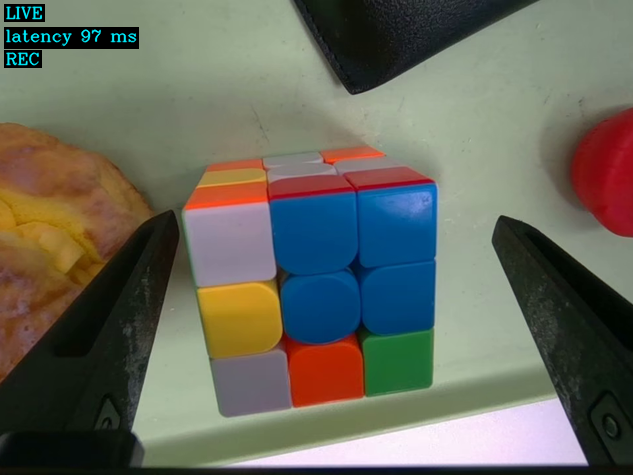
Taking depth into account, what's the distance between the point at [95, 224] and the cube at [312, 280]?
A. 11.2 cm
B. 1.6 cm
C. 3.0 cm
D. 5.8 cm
D

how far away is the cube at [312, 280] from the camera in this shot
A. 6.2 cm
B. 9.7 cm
B

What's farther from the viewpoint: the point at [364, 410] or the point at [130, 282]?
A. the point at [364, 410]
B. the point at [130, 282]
A

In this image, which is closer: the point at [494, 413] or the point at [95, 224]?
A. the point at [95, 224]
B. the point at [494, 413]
A

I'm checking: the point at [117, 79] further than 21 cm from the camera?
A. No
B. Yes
A

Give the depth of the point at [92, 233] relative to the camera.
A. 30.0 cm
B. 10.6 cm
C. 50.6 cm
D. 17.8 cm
B

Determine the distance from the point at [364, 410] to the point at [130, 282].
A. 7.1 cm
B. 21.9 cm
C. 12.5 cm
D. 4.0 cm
C

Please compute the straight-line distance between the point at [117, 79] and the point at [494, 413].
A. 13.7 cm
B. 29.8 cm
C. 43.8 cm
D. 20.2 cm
D

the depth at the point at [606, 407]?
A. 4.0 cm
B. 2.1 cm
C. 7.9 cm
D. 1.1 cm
C

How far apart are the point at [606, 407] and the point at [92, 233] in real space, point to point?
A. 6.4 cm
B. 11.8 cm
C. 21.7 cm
B

